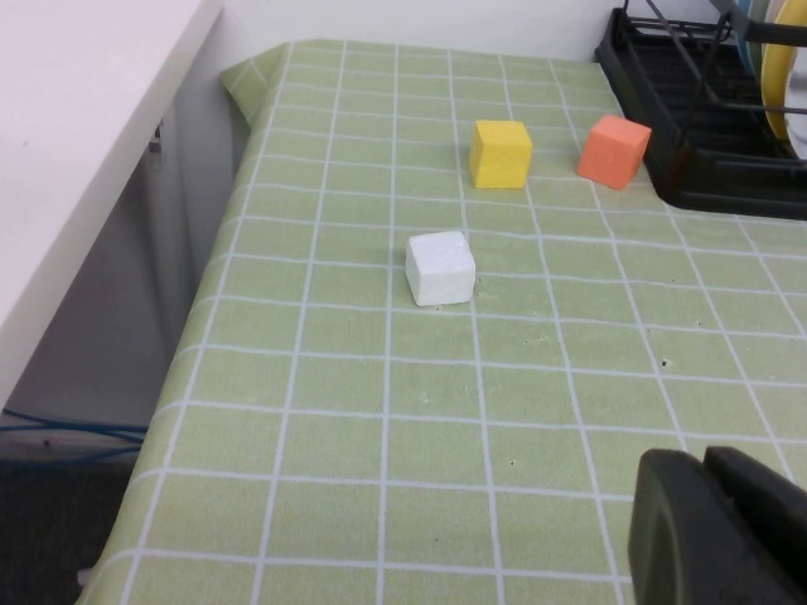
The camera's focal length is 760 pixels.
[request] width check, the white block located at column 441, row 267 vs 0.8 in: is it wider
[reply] yes
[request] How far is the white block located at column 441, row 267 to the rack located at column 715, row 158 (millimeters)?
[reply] I get 240 mm.
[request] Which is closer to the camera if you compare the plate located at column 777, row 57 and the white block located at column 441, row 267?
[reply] The white block, I think.
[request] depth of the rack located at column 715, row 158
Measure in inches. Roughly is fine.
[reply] About 21 in.
